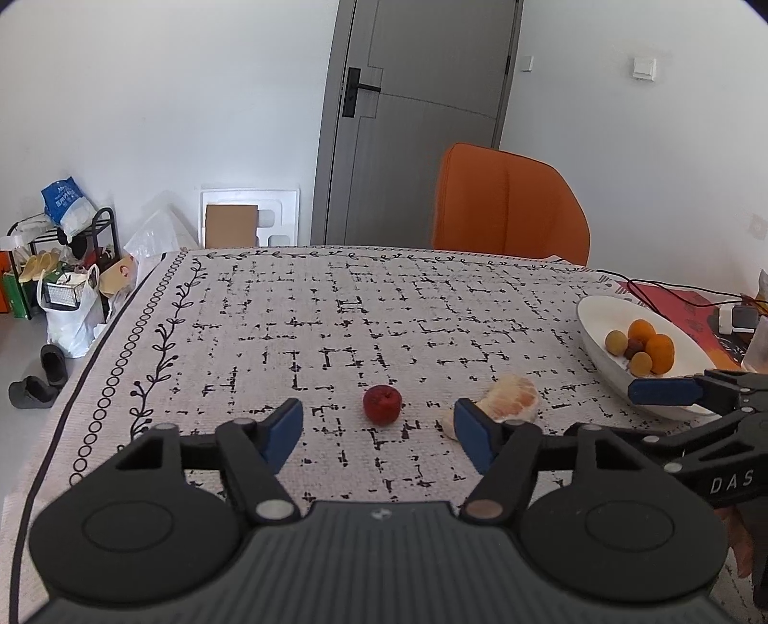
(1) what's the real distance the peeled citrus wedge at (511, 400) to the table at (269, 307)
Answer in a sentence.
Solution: From the peeled citrus wedge at (511, 400) to the table at (269, 307) it is 22 cm.
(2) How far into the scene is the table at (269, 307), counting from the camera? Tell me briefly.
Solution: The table at (269, 307) is at a depth of 31 cm.
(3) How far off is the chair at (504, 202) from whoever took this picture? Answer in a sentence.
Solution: The z-distance from the camera to the chair at (504, 202) is 79 cm.
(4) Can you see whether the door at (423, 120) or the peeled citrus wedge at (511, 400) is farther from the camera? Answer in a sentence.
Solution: Comparing the door at (423, 120) with the peeled citrus wedge at (511, 400), the object at greater depth is the door.
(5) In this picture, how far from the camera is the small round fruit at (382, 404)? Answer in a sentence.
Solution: Looking through the camera, the small round fruit at (382, 404) is about 21 cm away.
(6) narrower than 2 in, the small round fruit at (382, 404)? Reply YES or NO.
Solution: YES.
